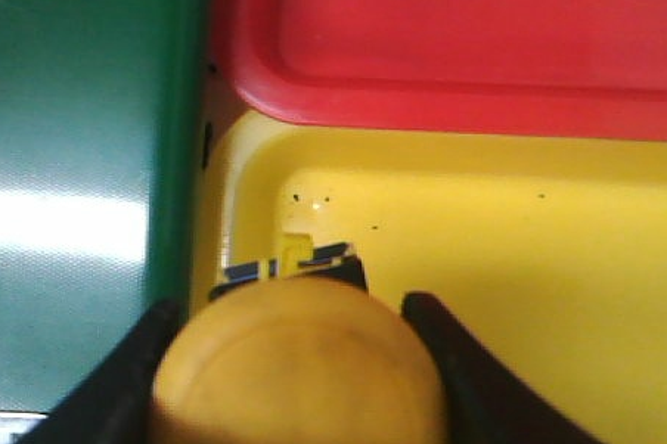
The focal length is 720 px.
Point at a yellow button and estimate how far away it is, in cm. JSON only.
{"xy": [298, 415], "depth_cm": 8.0}
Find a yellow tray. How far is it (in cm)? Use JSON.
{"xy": [604, 261], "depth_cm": 26.2}
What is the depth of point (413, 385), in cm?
8.5
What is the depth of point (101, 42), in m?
0.21
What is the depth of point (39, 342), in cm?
19.9
